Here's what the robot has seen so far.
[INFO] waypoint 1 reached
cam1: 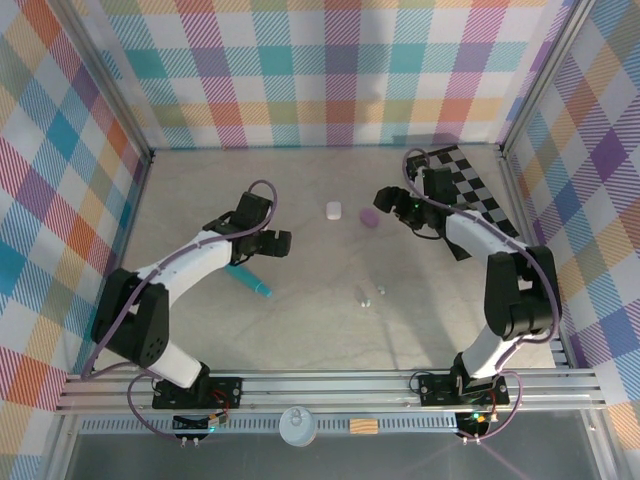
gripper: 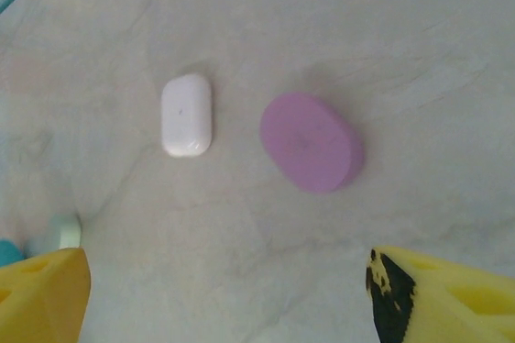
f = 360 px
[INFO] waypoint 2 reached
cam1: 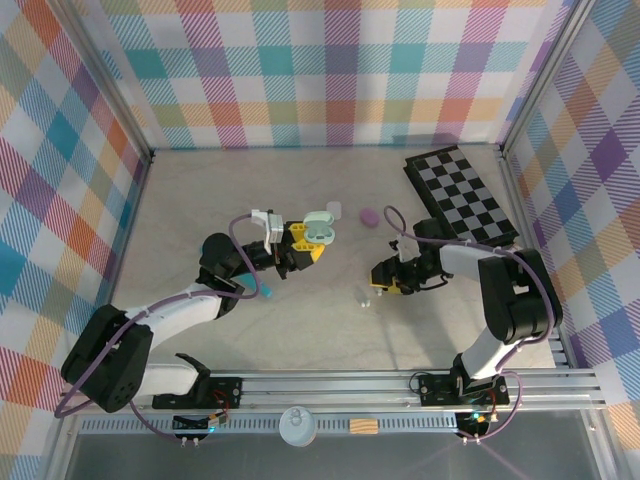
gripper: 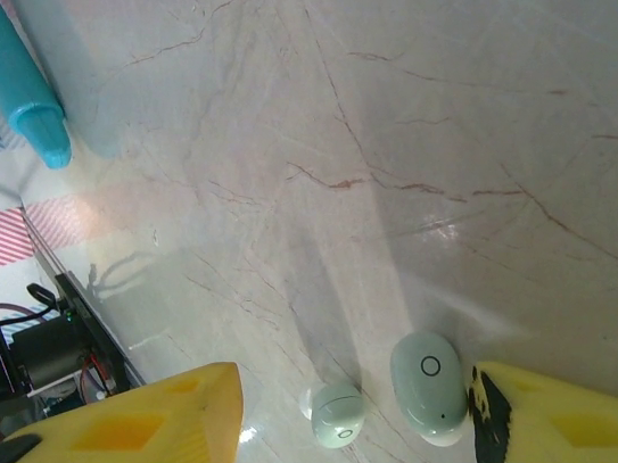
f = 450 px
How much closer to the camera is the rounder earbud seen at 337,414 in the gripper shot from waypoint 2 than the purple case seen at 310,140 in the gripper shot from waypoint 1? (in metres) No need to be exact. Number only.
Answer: 0.06
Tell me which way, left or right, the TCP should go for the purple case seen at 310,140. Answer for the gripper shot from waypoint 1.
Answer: right
